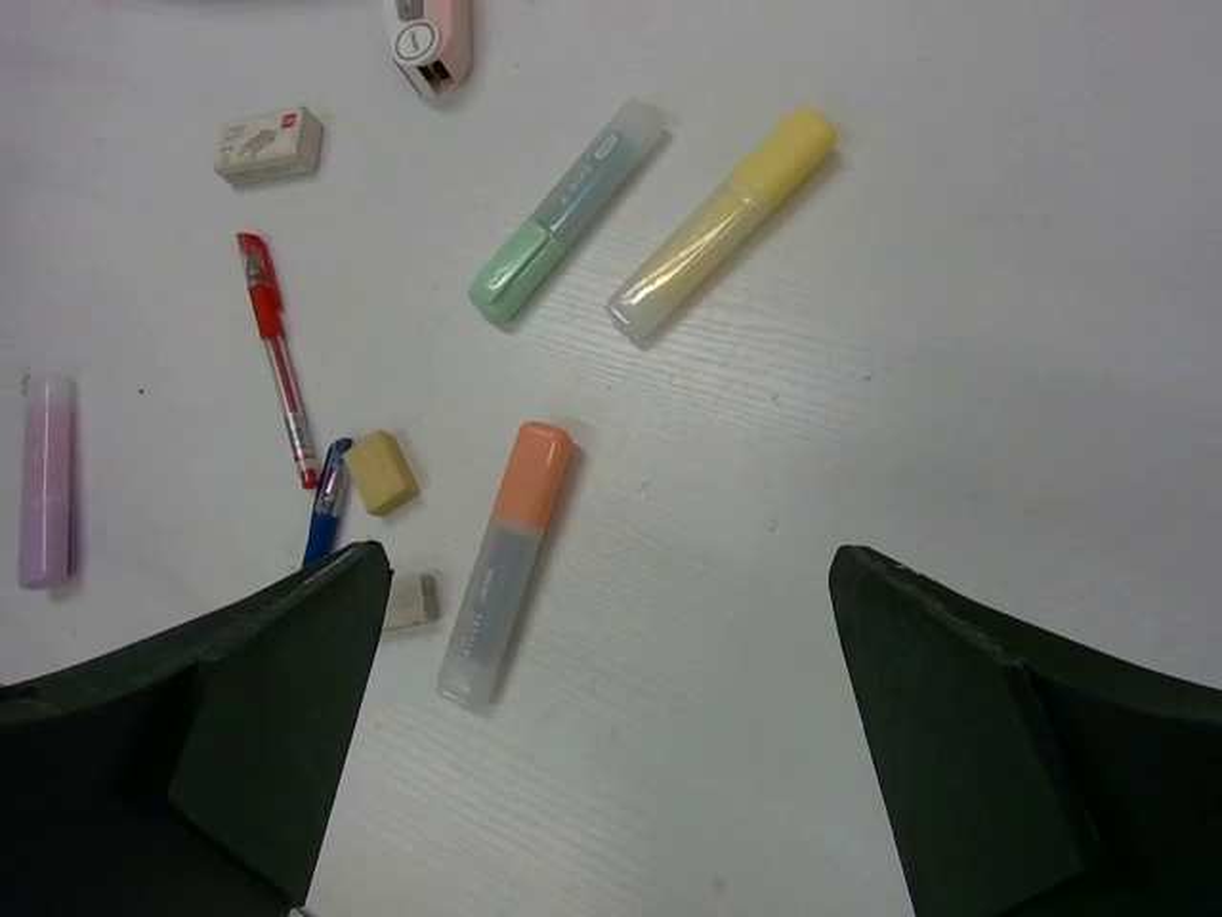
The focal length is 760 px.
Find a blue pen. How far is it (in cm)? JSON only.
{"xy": [325, 520], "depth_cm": 34.0}
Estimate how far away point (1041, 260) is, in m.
0.281
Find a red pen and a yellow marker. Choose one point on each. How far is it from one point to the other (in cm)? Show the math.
Red pen: at (256, 258), depth ≈ 38.6 cm
Yellow marker: at (799, 144), depth ≈ 30.1 cm
Offset in the image plane ≈ 25.9 cm
Depth offset = 38.6 − 30.1 = 8.5 cm
Straight-line distance = √(offset in the image plane² + depth offset²) = √(25.9² + 8.5²) = 27.3 cm
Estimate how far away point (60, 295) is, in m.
0.431
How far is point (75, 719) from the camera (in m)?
0.066
